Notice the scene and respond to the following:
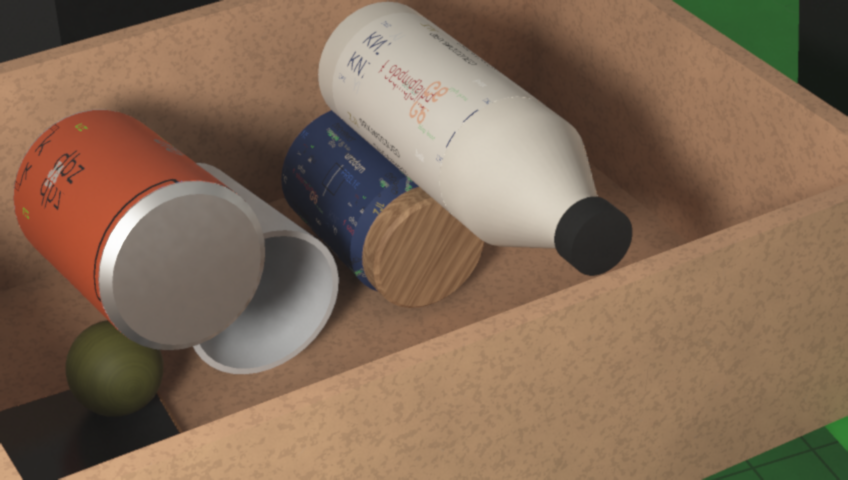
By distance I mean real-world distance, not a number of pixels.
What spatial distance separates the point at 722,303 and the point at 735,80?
150 millimetres

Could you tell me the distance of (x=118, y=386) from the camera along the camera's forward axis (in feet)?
2.724

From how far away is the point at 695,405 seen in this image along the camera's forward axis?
80.0 cm

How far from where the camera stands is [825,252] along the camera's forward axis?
31.24 inches

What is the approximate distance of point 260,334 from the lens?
90.6cm

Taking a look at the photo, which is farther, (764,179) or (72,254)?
(764,179)

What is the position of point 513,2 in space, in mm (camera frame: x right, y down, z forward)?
(48, -126, 1027)

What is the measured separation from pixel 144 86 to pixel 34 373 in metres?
0.149

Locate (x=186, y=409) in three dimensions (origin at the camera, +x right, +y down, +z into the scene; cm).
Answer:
(-10.7, 7.7, 87.1)

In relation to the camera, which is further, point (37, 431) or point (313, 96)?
point (313, 96)

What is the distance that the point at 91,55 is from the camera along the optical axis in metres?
0.912

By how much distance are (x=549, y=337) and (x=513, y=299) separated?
0.651 ft

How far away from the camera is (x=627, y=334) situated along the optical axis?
2.480 ft

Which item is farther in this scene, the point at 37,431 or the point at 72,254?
the point at 37,431

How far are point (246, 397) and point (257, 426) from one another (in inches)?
7.82

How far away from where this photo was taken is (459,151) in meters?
0.820

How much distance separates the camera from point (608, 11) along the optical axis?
0.966 metres
